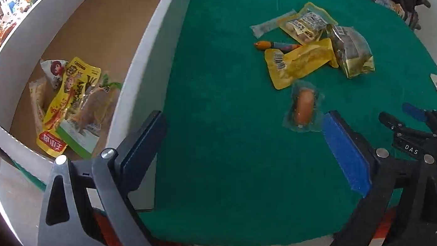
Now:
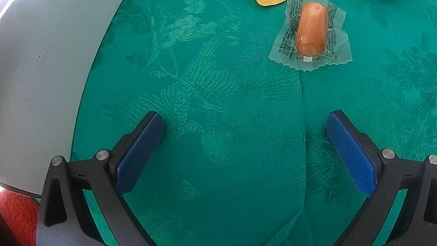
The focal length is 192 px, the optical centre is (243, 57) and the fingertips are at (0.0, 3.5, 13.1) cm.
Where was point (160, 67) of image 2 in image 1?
[213, 128]
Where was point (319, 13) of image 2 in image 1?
[310, 100]
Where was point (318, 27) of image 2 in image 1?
[308, 109]
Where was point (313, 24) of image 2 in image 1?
[305, 107]
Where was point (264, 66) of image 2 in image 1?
[276, 128]
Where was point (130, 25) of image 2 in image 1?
[184, 93]
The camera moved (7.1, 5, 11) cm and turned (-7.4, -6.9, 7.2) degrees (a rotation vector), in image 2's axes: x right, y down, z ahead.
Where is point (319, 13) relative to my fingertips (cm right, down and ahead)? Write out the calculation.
Match in image 1: (310, 100)
Lens distortion: too large to triangulate
Depth by eye ≈ 14.4 cm
Right of the camera ≈ 6.1 cm
Down from the camera ≈ -3.6 cm
From the fingertips = (right, down, depth) - fingertips = (6.1, -3.6, 14.4) - (0.0, 3.5, 13.1) = (6.1, -7.1, 1.3) cm
Between the fingers? no
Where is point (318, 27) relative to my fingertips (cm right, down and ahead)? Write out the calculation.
Match in image 1: (308, 109)
Lens distortion: too large to triangulate
Depth by eye ≈ 13.6 cm
Right of the camera ≈ 5.7 cm
Down from the camera ≈ -2.2 cm
From the fingertips = (right, down, depth) - fingertips = (5.7, -2.2, 13.6) - (0.0, 3.5, 13.1) = (5.7, -5.7, 0.5) cm
Between the fingers? no
